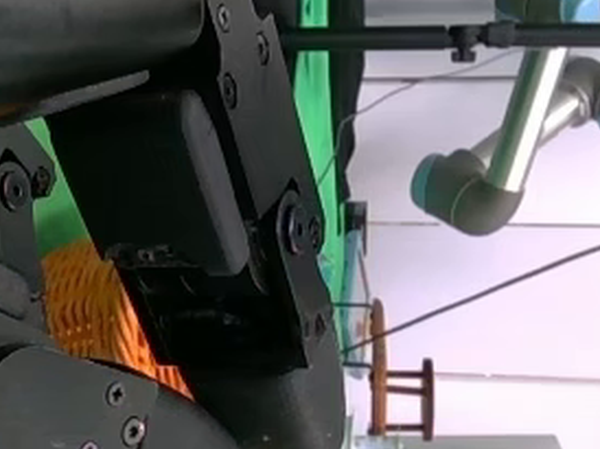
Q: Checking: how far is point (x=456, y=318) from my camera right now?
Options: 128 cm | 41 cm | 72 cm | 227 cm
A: 227 cm
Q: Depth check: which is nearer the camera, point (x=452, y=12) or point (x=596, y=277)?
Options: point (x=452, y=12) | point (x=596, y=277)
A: point (x=452, y=12)
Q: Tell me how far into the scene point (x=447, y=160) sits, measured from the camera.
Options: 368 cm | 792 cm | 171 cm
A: 171 cm
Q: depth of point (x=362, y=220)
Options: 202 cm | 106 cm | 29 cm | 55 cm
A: 202 cm
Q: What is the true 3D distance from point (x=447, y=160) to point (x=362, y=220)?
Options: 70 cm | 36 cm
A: 36 cm
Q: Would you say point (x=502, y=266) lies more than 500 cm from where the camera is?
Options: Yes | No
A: No
